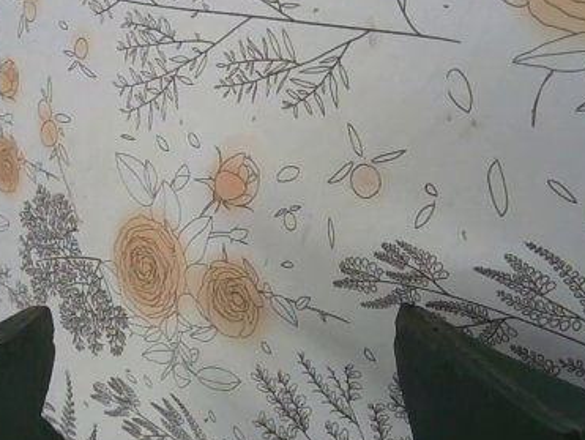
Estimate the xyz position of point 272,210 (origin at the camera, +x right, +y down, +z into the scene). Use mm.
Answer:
(-7, -3, 189)

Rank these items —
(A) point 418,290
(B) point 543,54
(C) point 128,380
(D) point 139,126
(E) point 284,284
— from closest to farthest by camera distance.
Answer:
(B) point 543,54
(A) point 418,290
(E) point 284,284
(D) point 139,126
(C) point 128,380

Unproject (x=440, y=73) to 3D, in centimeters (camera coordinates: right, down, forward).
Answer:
(3.5, -3.5, 15.4)

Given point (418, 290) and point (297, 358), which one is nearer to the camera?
point (418, 290)

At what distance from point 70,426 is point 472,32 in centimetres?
23.9

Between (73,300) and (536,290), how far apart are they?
0.190 metres

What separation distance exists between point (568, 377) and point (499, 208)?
41 millimetres

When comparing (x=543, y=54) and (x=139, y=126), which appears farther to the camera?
(x=139, y=126)

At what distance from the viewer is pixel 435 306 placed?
0.533 feet

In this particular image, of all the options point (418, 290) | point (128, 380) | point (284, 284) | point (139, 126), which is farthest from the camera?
point (128, 380)

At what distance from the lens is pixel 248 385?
0.205 meters

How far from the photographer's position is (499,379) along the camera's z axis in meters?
0.099

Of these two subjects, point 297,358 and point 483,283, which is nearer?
point 483,283

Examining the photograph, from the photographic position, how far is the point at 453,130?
0.154 meters

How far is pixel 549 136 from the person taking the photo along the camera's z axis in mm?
142

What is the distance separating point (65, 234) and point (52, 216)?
0.011 metres

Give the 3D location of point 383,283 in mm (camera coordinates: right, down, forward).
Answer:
(24, 17, 170)

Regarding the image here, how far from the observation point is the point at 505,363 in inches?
4.22

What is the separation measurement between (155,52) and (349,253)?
0.320 feet

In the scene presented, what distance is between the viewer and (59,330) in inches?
10.67

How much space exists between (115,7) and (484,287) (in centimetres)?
15.7

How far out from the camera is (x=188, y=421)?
22.6 cm

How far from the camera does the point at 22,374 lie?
120 mm
